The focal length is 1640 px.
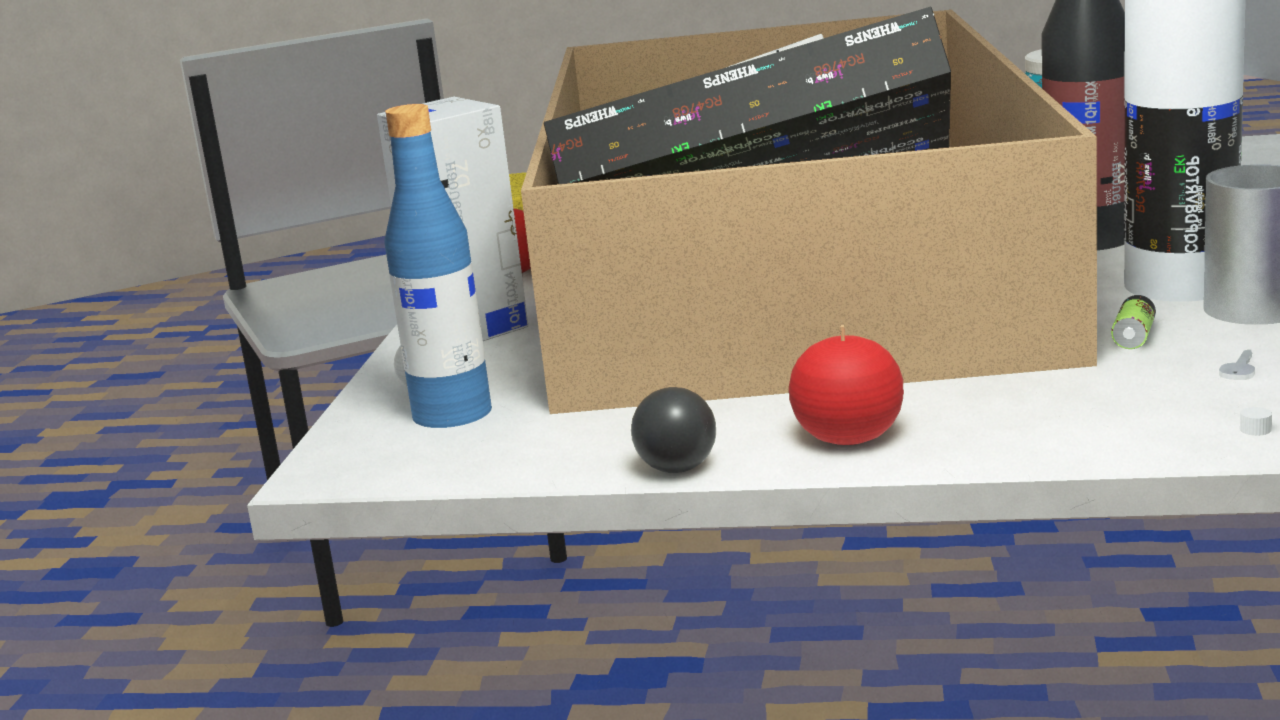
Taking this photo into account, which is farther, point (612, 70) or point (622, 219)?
point (612, 70)

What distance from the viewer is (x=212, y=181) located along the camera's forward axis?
2688 mm

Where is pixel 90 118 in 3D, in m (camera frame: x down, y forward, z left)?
(-0.642, 4.363, 1.461)

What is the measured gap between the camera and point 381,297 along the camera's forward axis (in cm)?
262.9

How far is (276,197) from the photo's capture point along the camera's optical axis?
9.010ft

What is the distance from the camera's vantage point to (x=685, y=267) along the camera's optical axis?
45.98 inches

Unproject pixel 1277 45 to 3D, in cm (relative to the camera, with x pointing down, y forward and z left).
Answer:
(-104.9, 547.3, -212.6)

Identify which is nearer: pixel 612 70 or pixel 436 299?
pixel 436 299

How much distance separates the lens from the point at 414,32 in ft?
9.054

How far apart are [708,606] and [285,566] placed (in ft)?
2.498

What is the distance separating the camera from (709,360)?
1.192 m

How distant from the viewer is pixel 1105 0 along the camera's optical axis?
1383 millimetres

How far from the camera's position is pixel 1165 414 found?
1.098 metres

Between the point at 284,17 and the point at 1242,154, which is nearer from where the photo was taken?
the point at 1242,154

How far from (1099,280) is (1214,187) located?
162 millimetres

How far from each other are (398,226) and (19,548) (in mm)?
2093

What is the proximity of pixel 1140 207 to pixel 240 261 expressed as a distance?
1798 millimetres
